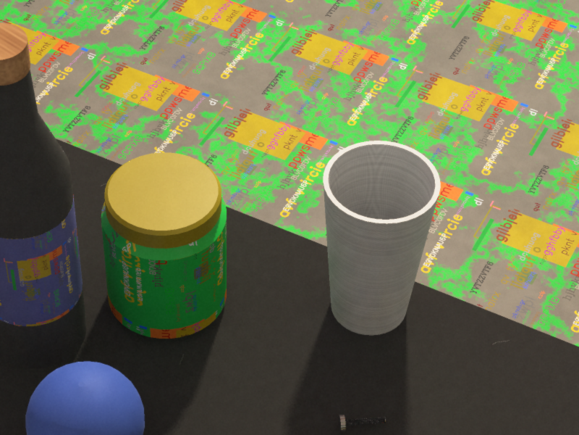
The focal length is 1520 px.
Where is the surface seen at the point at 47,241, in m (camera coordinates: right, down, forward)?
(-0.136, 0.013, 0.849)

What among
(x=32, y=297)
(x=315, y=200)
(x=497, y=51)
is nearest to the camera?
(x=32, y=297)

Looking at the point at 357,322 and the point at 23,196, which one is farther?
the point at 357,322

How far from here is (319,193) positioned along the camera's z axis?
83.91 inches

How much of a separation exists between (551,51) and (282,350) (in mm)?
1522

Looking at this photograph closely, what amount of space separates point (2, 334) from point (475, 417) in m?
0.29

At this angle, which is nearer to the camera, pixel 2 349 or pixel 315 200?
pixel 2 349

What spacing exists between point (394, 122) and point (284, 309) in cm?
130.2

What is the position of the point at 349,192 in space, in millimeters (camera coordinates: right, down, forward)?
(36, -15, 924)

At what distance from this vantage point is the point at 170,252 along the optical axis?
2.898 feet

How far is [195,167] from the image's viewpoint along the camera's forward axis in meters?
0.91

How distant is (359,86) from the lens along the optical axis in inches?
90.21

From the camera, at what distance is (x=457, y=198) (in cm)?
213.2

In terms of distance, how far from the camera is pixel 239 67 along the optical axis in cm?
231.3

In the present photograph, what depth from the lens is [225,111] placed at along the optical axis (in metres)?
2.24

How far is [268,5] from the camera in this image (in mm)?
2421

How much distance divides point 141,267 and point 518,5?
165.8cm
